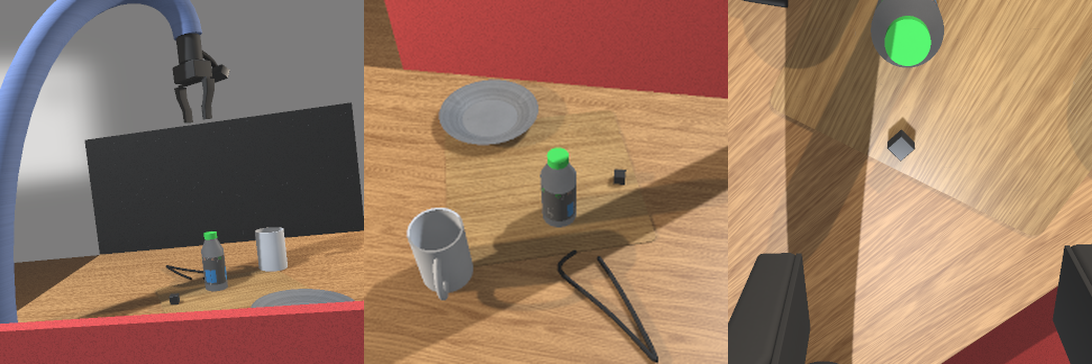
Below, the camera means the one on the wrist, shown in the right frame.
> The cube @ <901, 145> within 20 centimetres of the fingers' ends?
no
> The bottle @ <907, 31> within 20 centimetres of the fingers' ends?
no
